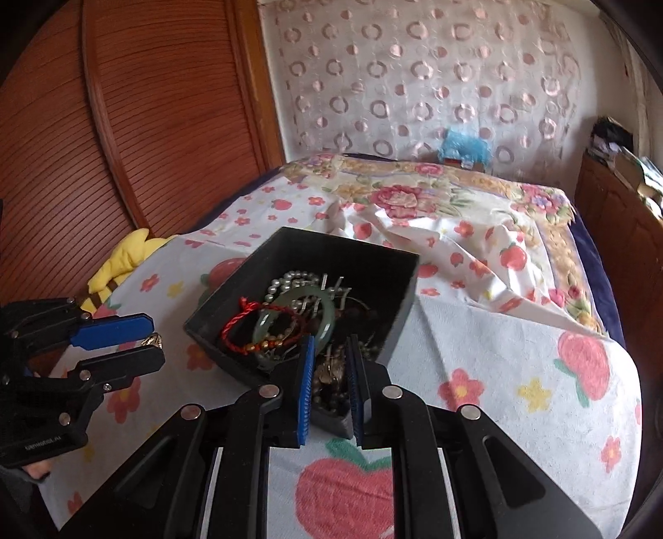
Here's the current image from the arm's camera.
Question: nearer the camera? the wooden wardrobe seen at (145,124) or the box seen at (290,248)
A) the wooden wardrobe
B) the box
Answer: B) the box

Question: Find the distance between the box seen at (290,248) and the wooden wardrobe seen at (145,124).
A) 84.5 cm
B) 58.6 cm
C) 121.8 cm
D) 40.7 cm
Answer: A) 84.5 cm

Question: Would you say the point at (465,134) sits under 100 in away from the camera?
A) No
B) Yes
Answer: B) Yes

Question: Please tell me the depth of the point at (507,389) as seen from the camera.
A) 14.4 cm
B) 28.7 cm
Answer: A) 14.4 cm

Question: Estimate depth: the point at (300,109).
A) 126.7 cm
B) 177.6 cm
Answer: B) 177.6 cm

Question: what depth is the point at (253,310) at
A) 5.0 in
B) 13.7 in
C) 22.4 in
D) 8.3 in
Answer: D) 8.3 in

